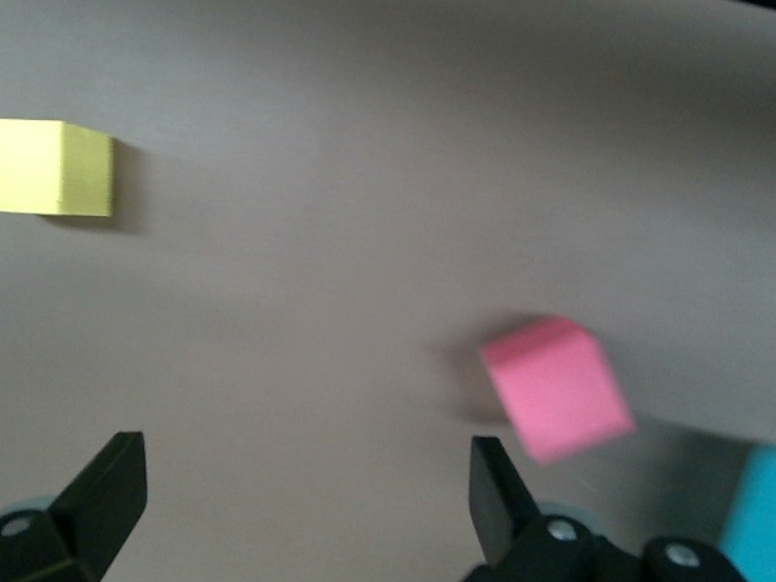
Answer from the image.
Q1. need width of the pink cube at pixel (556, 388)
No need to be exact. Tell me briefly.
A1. Width-wise, the pink cube at pixel (556, 388) comes in at 65 mm.

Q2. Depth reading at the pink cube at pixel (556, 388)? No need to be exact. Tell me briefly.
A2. The camera sees the pink cube at pixel (556, 388) at a depth of 322 mm.

